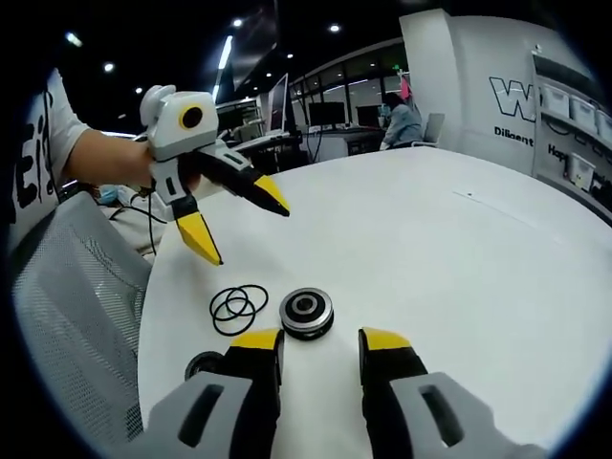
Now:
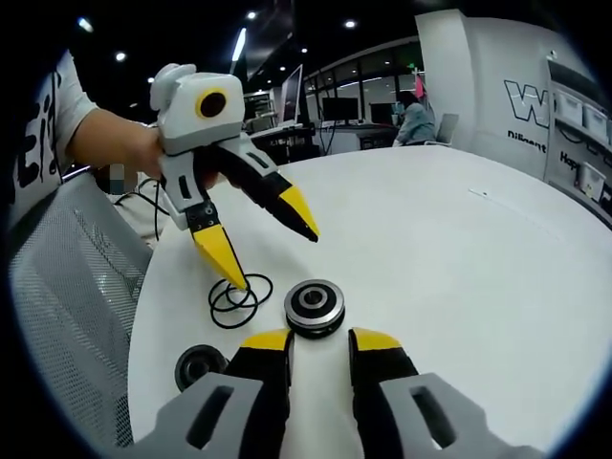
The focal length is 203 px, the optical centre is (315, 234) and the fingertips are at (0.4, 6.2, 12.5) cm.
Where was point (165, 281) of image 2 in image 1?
[168, 293]
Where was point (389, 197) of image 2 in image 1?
[375, 203]
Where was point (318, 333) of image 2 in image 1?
[310, 335]
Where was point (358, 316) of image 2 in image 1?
[346, 318]
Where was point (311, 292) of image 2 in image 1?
[302, 299]
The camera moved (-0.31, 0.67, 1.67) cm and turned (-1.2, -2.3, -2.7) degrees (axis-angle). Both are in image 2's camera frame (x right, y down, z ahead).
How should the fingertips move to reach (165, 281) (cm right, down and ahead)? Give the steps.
Same point in image 1: (168, 293)
Lens distortion: too large to triangulate
Depth ~ 18.7 cm
Right of the camera ~ -17.7 cm
Down from the camera ~ 5.5 cm
Offset = (right, down, depth) - fingertips = (-17.7, 5.5, 18.7) - (0.4, 6.2, 12.5) = (-18.1, -0.7, 6.2) cm
Would closing now pinch that exact spot? no
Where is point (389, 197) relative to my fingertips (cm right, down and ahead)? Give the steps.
Same point in image 1: (375, 203)
Lens distortion: small
Corrected for the turn = (375, 203) rotated by (1.2, 2.3, 2.7) degrees = (386, 201)
Disparity in y = 201 - 197 = 4 px, too small to triangulate
Depth ~ 31.1 cm
Right of the camera ~ 12.0 cm
Down from the camera ~ -6.1 cm
Offset = (right, down, depth) - fingertips = (12.0, -6.1, 31.1) - (0.4, 6.2, 12.5) = (11.6, -12.3, 18.6) cm
Would closing now pinch that exact spot? no
